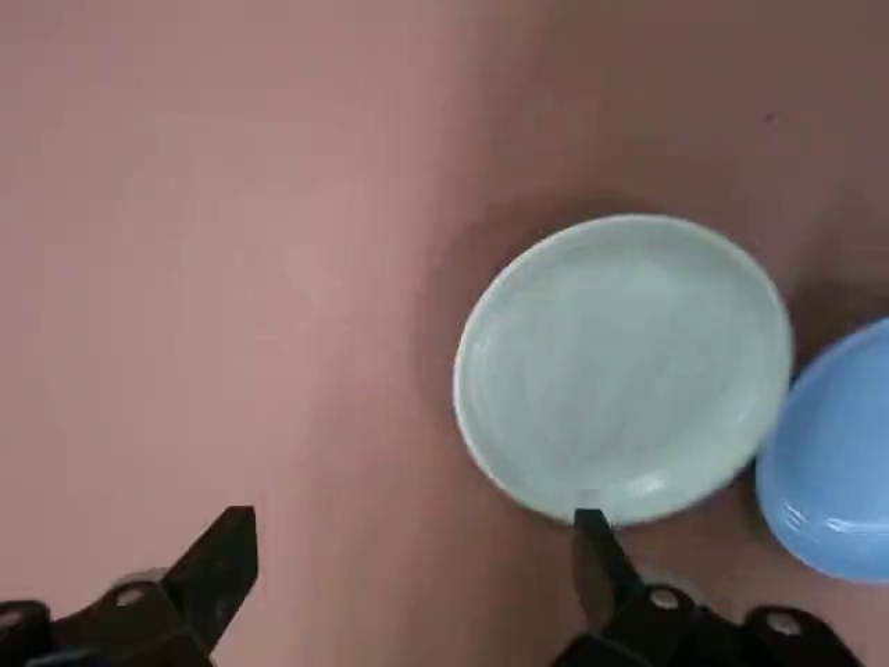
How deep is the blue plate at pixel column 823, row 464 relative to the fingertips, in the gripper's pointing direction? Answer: 20.4 cm from the fingertips.
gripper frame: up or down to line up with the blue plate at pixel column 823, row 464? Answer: Move down.
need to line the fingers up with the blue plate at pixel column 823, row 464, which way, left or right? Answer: Right.
